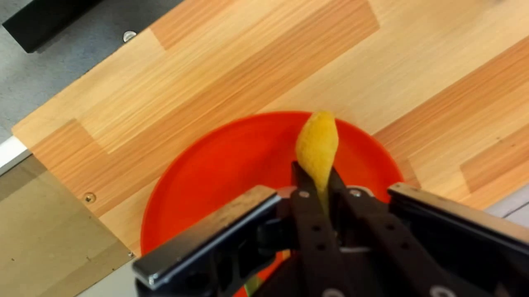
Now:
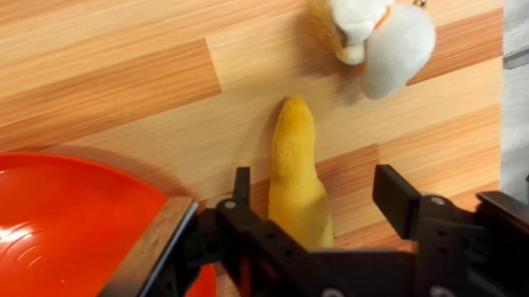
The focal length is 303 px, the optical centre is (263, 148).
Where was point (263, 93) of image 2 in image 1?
[416, 16]
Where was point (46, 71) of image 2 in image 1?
[241, 50]
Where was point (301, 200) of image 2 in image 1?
moved
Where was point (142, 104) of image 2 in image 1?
[316, 57]
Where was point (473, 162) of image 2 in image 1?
out of view
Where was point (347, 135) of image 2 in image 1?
[499, 35]
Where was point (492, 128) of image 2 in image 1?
out of view
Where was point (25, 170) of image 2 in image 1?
[237, 139]
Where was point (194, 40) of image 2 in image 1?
out of view
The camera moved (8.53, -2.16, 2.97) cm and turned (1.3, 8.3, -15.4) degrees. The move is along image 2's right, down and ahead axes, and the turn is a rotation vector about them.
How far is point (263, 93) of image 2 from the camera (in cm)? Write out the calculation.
Match in image 1: (416, 16)
Lens distortion: small
Without the rotation = (416, 16) rotated by (-1.3, -8.3, 15.4) degrees = (390, 69)
Disparity in x = 390 - 263 = 127 px
Pixels from centre = 390 - 263 = 127 px
Depth = (focal length * move right - pixels from centre * move ahead) / disparity = (303 * 8.53 - 127 * 2.97) / 127 = (2584.59 - 377.19) / 127 = 2207.4 / 127 = 17.4 cm
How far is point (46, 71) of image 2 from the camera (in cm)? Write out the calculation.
Match in image 1: (241, 50)
Lens distortion: small
Without the rotation = (241, 50) rotated by (-1.3, -8.3, 15.4) degrees = (223, 48)
Disparity in x = 223 - 46 = 177 px
Pixels from centre = 223 - 263 = -40 px
Depth = (focal length * move right - pixels from centre * move ahead) / disparity = (303 * 8.53 - (-40) * 2.97) / 177 = (2584.59 - (-118.8)) / 177 = 2703.39 / 177 = 15.3 cm
